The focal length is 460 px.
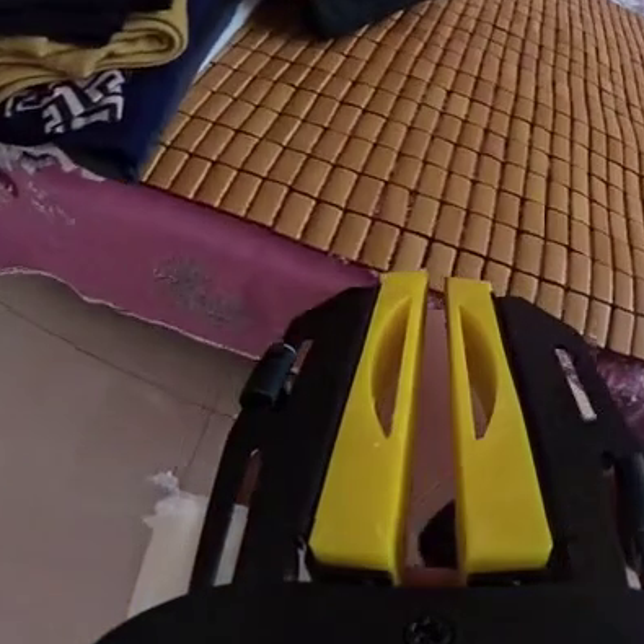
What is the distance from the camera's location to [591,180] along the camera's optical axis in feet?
1.46

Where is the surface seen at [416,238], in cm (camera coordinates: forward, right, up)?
(39.8, 8.3, 7.4)

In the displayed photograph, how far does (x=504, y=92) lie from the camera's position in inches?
19.65

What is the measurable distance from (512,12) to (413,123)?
1.273 ft

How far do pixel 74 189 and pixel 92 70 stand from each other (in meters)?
0.15

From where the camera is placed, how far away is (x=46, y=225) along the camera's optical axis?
523 mm

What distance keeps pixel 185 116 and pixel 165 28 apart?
0.447ft

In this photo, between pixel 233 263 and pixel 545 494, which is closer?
pixel 545 494

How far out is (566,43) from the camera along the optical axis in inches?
22.98

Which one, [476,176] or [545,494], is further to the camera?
[476,176]

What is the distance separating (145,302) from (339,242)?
30.6 cm

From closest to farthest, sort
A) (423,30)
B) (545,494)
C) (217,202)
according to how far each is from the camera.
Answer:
1. (545,494)
2. (217,202)
3. (423,30)

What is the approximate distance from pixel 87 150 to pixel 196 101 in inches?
5.51

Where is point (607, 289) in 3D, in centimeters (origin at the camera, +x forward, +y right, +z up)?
(38.3, 27.2, 2.8)

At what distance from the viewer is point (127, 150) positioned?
1.234 ft

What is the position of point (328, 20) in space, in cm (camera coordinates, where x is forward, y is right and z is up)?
(47.5, -1.0, 35.1)

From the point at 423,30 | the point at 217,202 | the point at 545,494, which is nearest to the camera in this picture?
the point at 545,494

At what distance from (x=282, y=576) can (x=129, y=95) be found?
1.367 ft

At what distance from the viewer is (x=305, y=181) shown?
41.9 cm

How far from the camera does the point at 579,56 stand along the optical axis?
0.57 meters

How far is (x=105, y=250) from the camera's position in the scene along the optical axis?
20.25 inches

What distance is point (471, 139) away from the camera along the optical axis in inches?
17.95

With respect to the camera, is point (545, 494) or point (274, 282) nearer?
point (545, 494)
